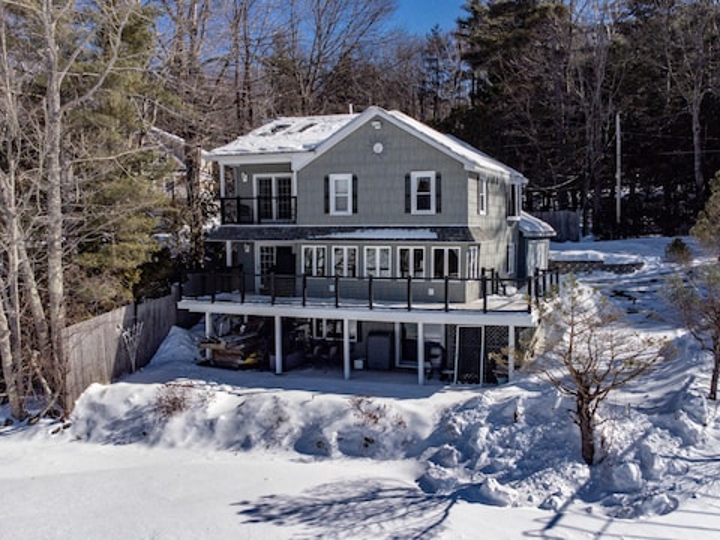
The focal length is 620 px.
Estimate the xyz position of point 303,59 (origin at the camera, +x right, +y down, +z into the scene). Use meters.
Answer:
(-3.35, -12.68, 37.78)

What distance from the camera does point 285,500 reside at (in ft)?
39.5

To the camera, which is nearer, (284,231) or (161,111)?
(284,231)

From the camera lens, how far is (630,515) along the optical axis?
35.0ft

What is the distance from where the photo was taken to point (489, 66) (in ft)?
127

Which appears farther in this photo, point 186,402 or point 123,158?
point 123,158

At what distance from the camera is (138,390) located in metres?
17.3

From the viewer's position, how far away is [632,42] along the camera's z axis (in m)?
36.7

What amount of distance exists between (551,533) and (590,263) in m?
19.8

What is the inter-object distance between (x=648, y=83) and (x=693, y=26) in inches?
150

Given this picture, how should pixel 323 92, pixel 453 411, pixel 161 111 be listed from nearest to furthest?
pixel 453 411 < pixel 161 111 < pixel 323 92

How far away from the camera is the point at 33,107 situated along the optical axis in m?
19.2

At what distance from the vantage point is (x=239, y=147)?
22.2 m

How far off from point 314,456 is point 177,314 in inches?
386

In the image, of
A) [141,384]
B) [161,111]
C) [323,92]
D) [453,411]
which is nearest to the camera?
[453,411]

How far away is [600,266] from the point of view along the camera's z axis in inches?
1095

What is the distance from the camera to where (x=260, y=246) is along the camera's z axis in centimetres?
2202

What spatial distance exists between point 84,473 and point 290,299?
791cm

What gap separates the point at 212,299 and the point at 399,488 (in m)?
9.84

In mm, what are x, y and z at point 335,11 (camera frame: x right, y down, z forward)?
(-1457, -15567, 37633)

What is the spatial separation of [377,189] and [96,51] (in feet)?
31.4

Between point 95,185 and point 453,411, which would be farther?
point 95,185

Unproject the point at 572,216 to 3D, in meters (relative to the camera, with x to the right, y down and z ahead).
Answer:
(12.14, -3.05, 34.76)
